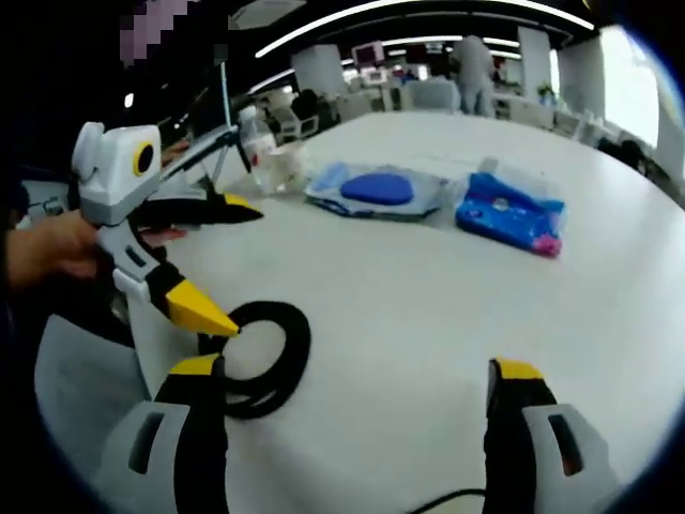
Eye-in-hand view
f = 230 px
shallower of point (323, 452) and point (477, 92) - point (323, 452)
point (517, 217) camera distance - 205 mm
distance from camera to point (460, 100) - 1792 mm
